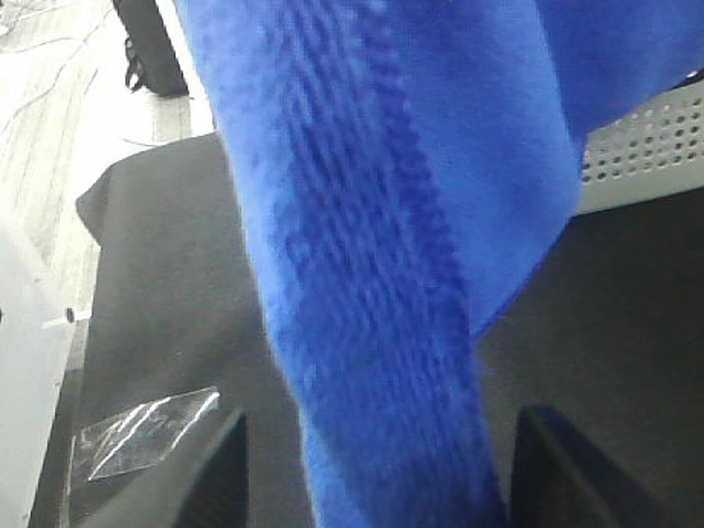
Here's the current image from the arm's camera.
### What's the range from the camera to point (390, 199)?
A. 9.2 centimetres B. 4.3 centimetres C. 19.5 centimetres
A.

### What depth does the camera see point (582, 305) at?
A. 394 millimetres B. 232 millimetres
A.

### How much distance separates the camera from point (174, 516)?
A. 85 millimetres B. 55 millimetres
A.

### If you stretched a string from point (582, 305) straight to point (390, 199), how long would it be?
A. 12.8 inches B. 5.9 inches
A.

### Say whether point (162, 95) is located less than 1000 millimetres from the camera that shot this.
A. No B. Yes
A.

